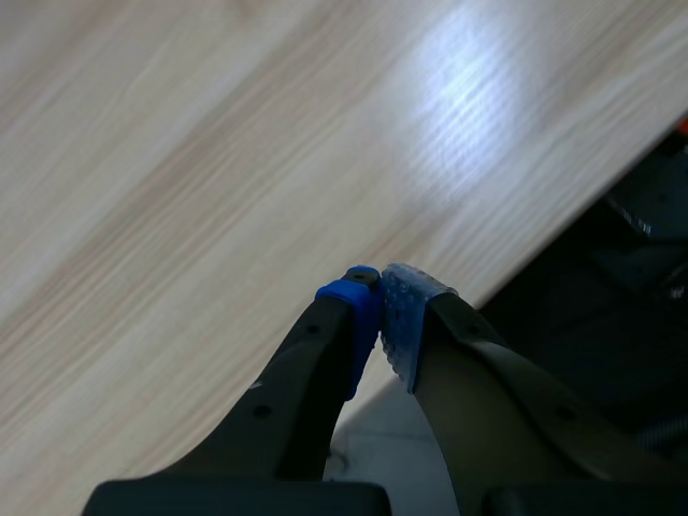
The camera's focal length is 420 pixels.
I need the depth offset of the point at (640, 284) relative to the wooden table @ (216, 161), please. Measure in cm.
Approximately 8.7 cm
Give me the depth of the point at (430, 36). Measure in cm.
Approximately 22.9 cm
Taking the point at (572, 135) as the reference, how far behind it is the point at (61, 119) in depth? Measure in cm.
Approximately 13.6 cm
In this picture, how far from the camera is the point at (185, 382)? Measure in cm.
Approximately 23.0 cm
